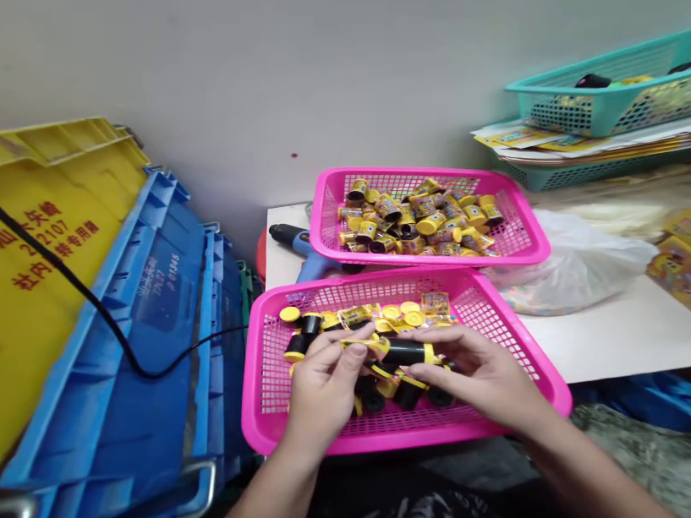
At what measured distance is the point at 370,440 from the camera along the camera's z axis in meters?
0.282

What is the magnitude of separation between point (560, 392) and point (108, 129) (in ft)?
2.429

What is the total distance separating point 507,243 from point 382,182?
0.872 ft

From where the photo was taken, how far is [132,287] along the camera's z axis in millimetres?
335

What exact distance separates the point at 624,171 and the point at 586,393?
0.544 metres

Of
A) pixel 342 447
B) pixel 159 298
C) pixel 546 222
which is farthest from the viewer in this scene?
pixel 546 222

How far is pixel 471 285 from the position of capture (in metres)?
0.421

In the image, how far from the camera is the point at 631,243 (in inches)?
15.14

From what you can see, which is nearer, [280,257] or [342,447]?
[342,447]

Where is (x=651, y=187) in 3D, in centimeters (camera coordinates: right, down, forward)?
(49.0, -15.3, 45.5)

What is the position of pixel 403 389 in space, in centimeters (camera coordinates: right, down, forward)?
(7.4, 22.3, 34.6)

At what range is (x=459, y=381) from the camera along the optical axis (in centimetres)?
21.2

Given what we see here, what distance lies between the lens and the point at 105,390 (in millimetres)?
250

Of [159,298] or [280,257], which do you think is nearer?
[159,298]

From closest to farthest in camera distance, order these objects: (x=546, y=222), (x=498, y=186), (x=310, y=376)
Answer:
(x=310, y=376) → (x=546, y=222) → (x=498, y=186)

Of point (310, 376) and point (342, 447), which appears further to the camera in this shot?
point (342, 447)

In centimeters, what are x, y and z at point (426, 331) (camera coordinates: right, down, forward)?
(6.9, 8.3, 23.3)

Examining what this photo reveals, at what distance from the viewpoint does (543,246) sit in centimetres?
41.1

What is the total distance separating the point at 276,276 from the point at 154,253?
0.241 metres

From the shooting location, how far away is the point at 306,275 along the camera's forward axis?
51.9 centimetres

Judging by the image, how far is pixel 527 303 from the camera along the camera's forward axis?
0.433 meters

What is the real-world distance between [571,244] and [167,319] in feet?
2.090

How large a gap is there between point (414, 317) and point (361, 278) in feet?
0.417
